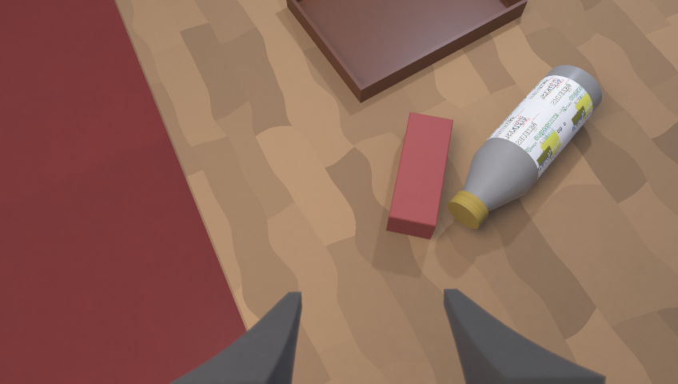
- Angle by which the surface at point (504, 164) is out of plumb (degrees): 68°
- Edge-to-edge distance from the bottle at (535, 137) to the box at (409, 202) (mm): 7 mm
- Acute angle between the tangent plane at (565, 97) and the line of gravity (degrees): 86°
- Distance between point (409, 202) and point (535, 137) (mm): 112 mm
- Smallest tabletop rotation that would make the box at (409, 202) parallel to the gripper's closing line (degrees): 76°
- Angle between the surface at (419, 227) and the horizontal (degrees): 90°
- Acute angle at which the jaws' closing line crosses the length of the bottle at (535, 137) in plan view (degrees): 47°
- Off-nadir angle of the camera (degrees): 24°
